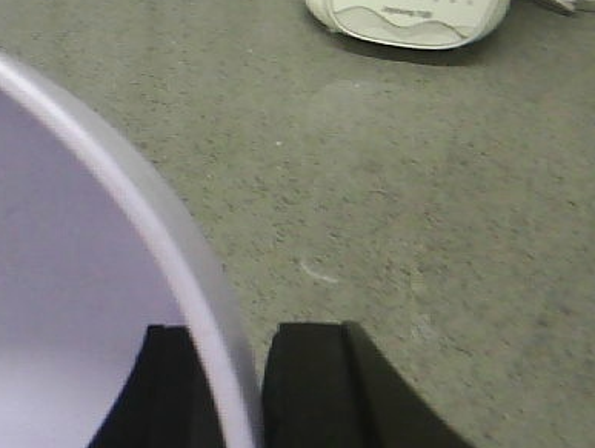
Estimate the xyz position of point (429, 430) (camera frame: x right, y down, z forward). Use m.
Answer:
(0.015, 0.023, 0.088)

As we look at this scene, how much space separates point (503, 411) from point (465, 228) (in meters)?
0.154

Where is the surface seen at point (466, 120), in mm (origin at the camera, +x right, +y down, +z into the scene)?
(148, -91, 677)

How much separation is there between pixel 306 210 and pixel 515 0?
44.1 centimetres

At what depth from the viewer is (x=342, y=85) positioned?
0.697 m

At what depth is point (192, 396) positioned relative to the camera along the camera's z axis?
9.6 cm

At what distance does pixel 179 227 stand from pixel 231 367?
18mm

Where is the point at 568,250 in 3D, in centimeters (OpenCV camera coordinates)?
(19.4, 1.8, 56.8)

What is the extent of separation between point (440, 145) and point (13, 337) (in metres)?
0.535

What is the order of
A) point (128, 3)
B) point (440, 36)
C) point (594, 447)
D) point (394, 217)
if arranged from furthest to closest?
point (128, 3) → point (440, 36) → point (394, 217) → point (594, 447)

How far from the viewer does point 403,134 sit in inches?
25.65

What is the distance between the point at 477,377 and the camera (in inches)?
18.72

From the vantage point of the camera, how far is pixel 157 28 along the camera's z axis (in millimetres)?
740

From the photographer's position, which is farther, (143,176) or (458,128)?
(458,128)

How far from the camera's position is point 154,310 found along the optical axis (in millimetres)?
134

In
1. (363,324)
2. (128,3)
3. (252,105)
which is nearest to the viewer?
(363,324)

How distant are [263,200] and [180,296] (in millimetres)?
483

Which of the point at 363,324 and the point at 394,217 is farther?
the point at 394,217

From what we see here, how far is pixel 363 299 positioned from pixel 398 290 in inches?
1.05

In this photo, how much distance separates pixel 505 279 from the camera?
1.768 feet

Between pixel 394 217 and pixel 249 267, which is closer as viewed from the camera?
pixel 249 267

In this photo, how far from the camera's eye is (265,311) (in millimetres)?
493

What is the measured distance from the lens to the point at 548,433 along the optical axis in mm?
453
